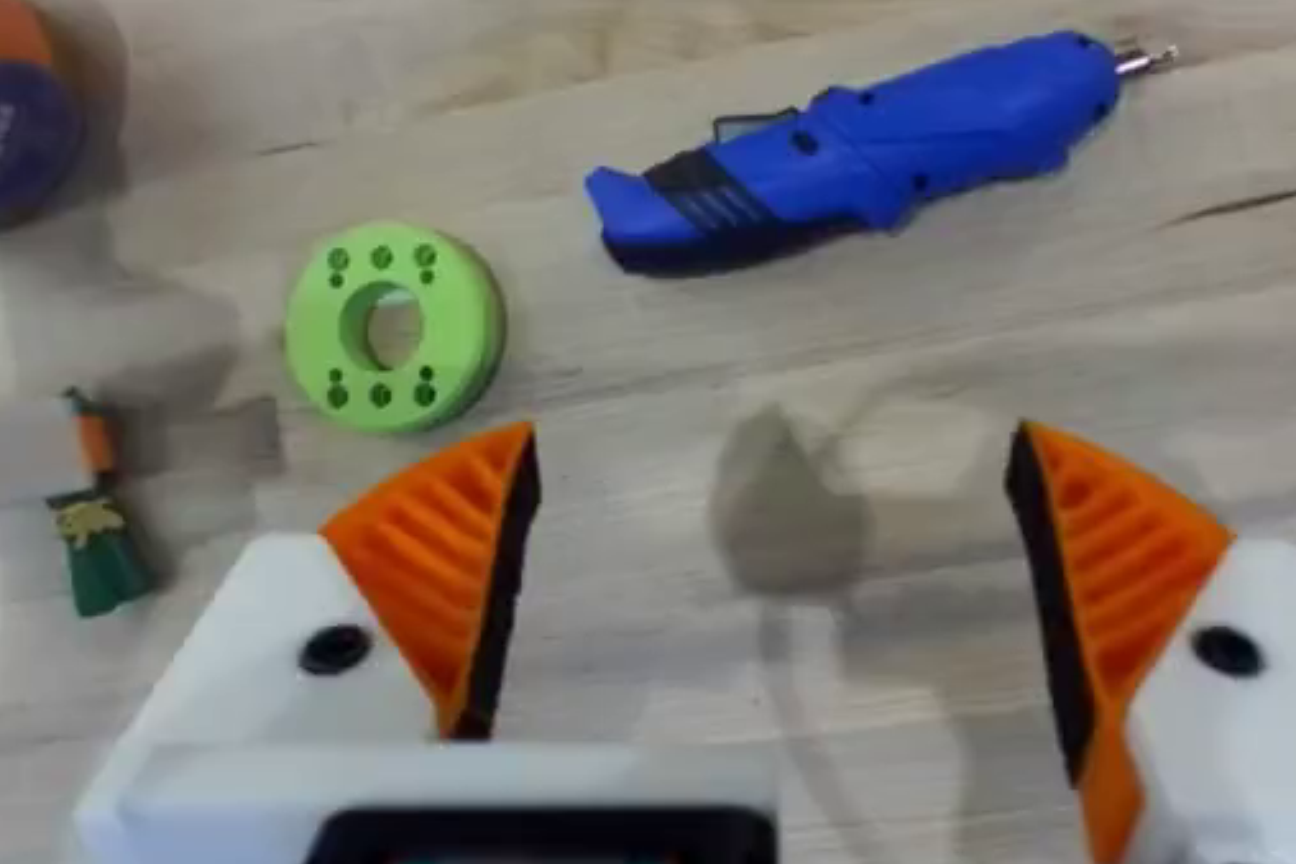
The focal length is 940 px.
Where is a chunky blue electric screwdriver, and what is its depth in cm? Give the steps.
Location: (829, 169)
Edge pixels: (605, 226), (1118, 89)
Size in the image = sqrt((1118 - 605)**2 + (226 - 89)**2) = 531 px
Real size ~ 19.6 cm
Depth = focal length * real size / size in the image = 940 * 19.6 / 531 = 34.7 cm
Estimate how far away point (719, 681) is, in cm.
38.1
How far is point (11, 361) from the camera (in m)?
0.43
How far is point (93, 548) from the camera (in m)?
0.40
